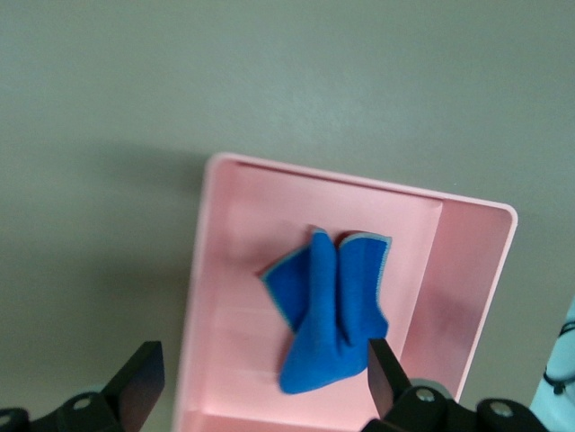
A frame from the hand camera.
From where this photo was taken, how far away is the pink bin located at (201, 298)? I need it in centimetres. Approx. 29.2 cm.
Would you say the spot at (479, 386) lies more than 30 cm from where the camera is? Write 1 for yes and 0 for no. 1
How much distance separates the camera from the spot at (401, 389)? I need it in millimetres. Approx. 112 mm.
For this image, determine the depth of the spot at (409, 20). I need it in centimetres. Approx. 32.8 cm.
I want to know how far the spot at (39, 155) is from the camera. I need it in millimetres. Approx. 338 mm.
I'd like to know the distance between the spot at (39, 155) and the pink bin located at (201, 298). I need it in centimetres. Approx. 21.9 cm.
